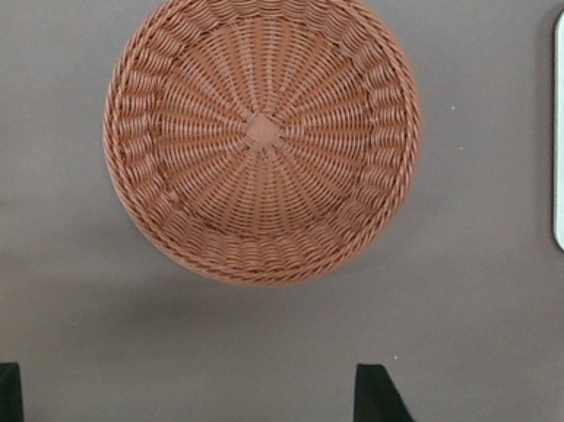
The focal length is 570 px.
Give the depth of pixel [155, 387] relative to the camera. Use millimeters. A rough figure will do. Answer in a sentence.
Pixel [155, 387] sits 628 millimetres from the camera.
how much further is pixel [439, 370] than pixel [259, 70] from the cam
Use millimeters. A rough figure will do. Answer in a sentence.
The depth gap between pixel [259, 70] and the farther pixel [439, 370] is 97 millimetres.
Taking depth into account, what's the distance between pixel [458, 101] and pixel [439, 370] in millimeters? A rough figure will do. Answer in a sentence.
The direct distance between pixel [458, 101] and pixel [439, 370] works out to 293 millimetres.
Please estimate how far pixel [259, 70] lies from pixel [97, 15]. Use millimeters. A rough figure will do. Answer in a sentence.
distance from pixel [259, 70] to pixel [97, 15] is roughly 170 millimetres
